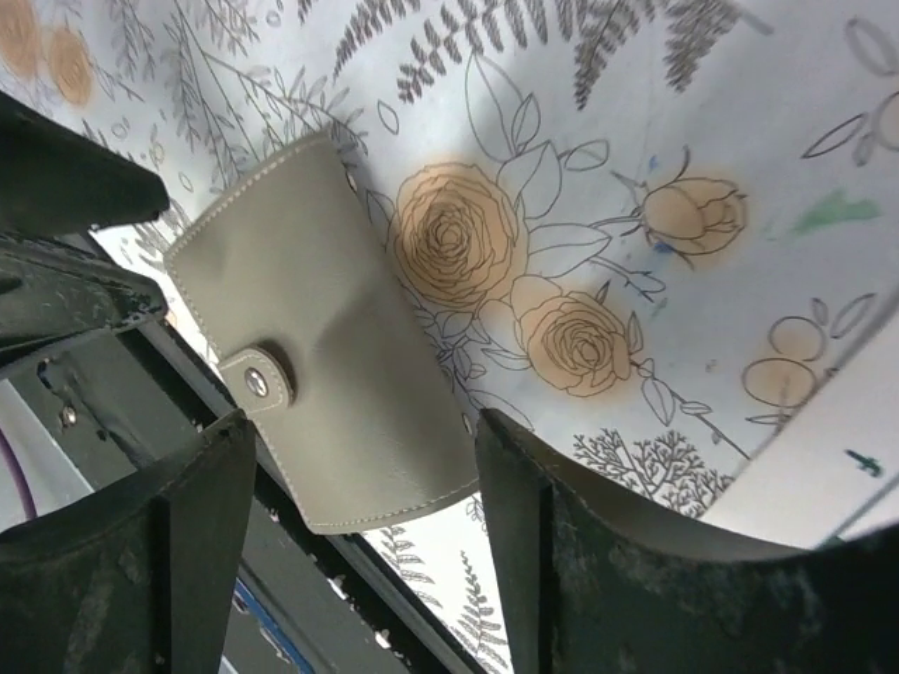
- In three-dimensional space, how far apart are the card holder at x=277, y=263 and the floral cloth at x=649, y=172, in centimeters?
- About 9.3 centimeters
